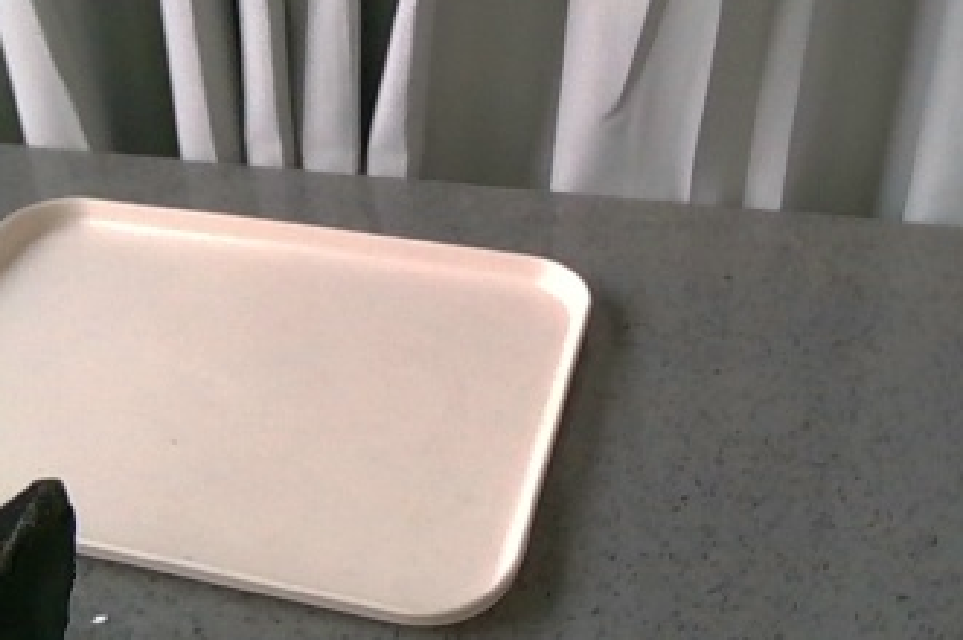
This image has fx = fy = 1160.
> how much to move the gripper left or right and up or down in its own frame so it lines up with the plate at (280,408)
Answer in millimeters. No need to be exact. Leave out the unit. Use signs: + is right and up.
-85, -228
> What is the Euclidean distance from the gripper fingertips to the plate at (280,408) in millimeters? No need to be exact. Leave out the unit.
398
